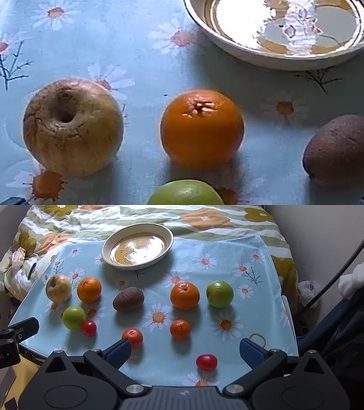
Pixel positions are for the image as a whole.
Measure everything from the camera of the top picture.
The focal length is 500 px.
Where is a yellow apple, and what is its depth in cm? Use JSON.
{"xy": [73, 128], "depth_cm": 33.0}
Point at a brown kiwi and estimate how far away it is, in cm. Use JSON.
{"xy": [343, 148], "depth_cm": 33.2}
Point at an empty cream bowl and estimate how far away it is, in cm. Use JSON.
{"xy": [286, 3], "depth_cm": 49.3}
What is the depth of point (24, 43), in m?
0.48
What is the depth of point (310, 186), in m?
0.35
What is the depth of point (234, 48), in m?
0.41
